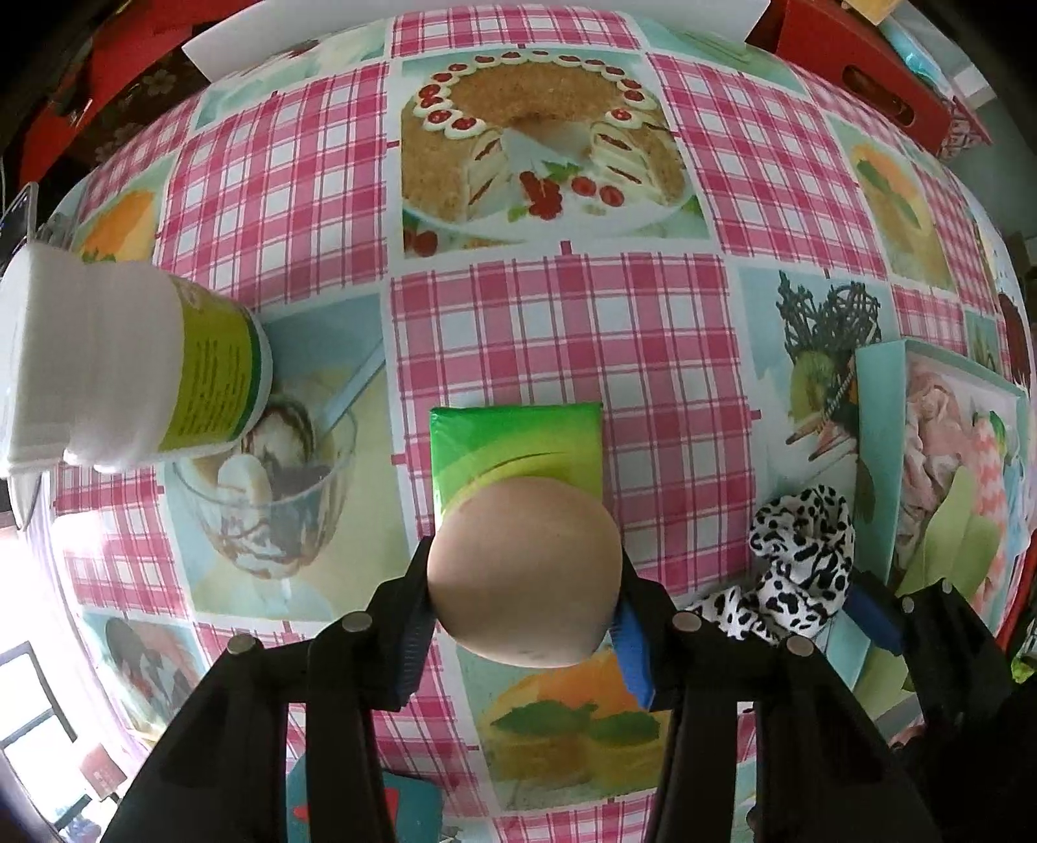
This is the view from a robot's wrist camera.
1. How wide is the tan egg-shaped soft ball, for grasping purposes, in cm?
4.5 cm
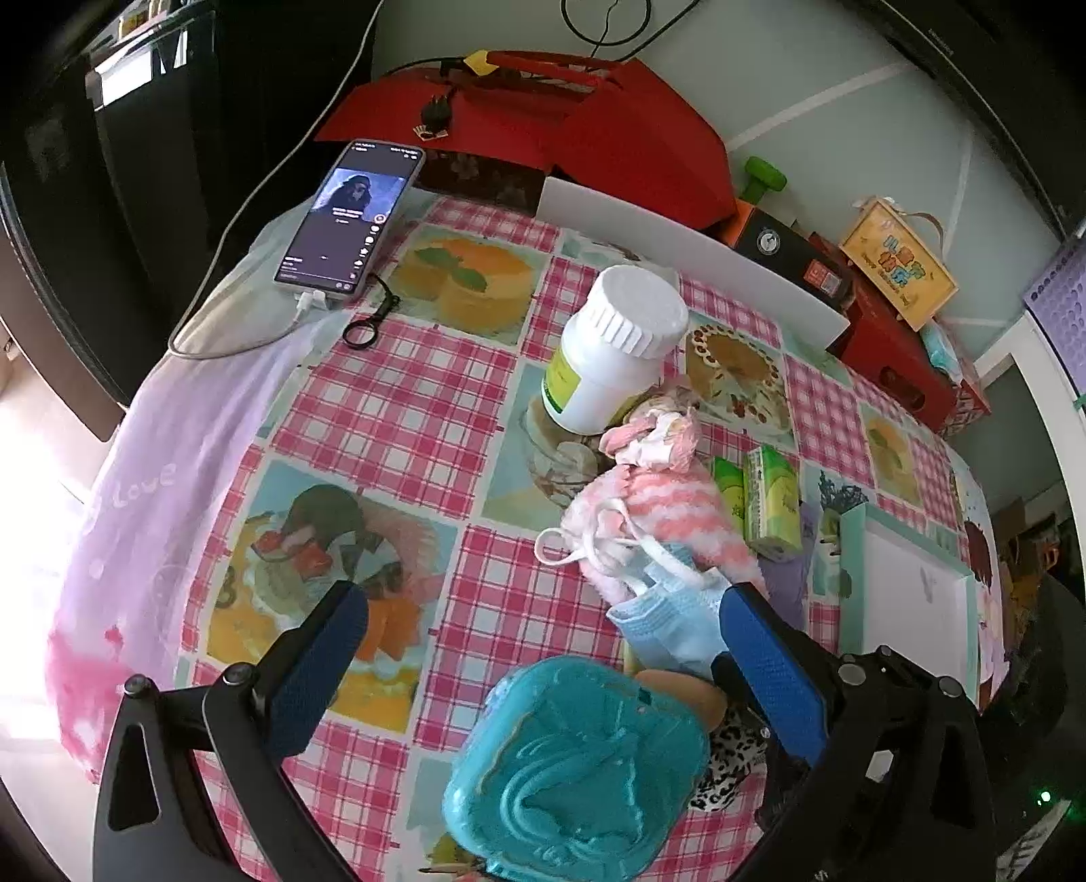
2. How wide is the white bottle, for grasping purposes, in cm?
5.6 cm
